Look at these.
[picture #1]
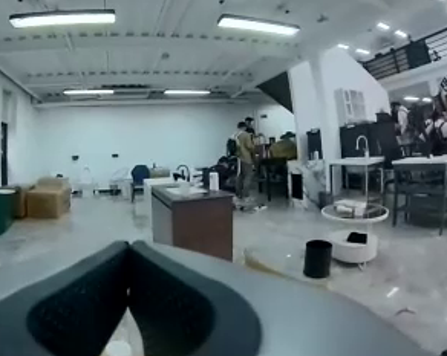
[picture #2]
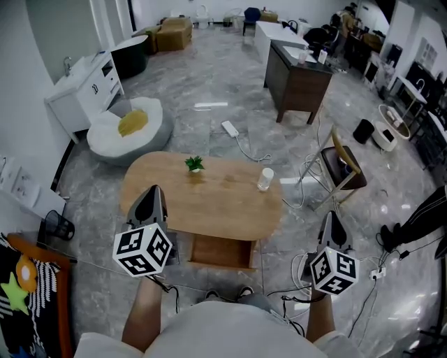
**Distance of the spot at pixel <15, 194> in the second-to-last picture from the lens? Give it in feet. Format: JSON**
{"result_ft": 8.9}

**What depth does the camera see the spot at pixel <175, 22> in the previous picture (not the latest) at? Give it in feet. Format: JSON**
{"result_ft": 8.7}

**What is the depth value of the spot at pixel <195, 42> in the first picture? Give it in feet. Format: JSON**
{"result_ft": 10.7}

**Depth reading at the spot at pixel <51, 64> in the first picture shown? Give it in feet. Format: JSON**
{"result_ft": 9.6}

